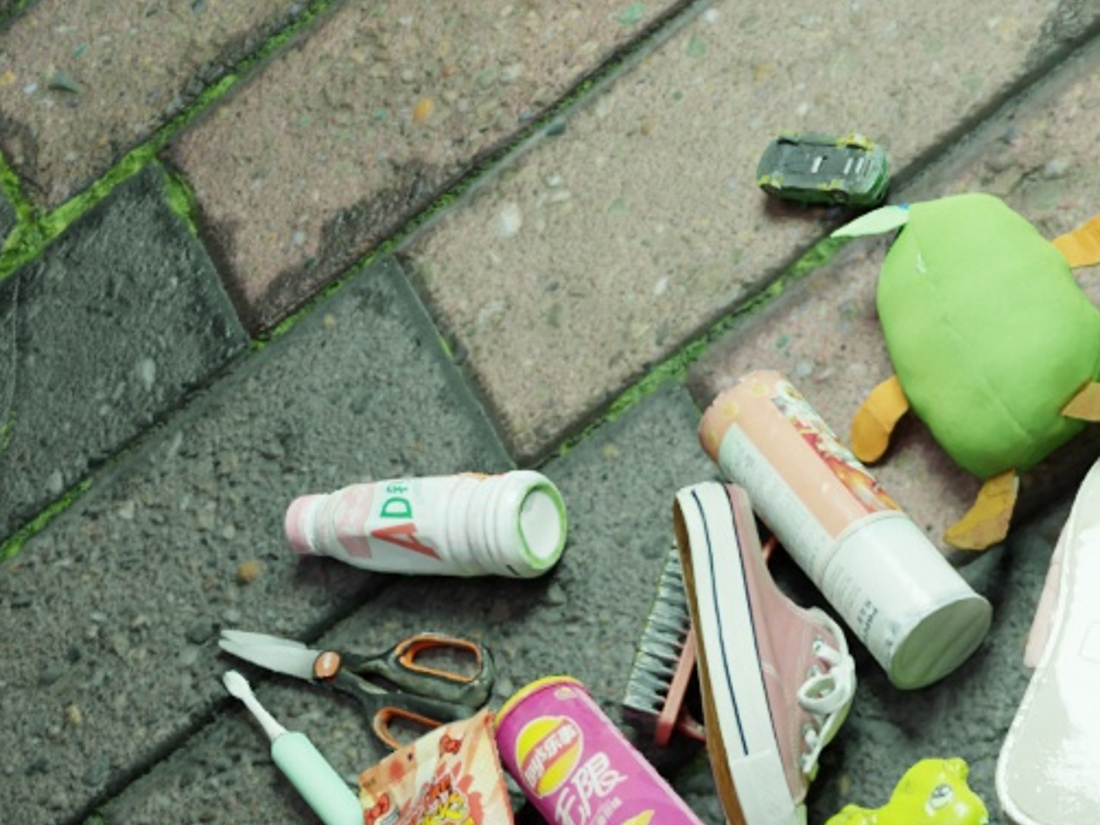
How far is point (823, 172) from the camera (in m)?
1.281
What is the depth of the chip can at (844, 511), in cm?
118.5
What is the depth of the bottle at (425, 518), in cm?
131.5
